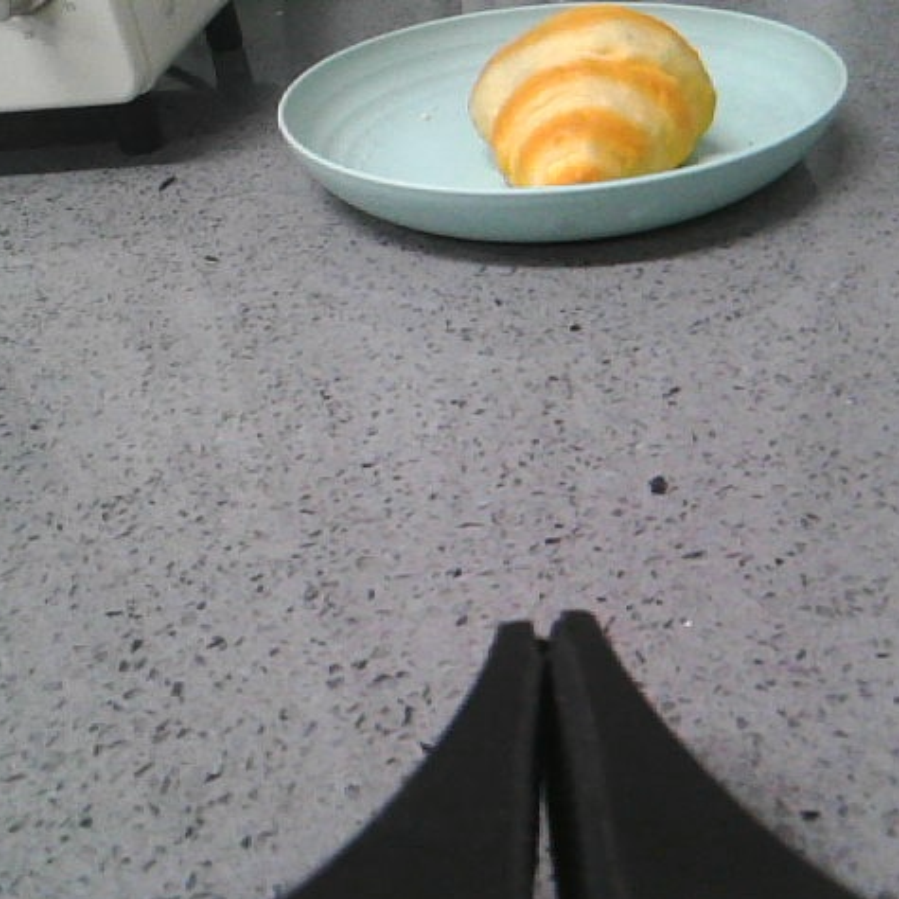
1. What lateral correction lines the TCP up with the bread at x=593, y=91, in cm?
right 1.5 cm
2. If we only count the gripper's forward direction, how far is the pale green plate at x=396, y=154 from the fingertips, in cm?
27.1 cm
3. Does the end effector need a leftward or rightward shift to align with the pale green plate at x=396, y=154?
left
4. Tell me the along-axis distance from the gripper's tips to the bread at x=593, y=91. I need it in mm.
210 mm
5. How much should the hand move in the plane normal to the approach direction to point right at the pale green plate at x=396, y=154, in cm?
left 5.6 cm and up 4.7 cm
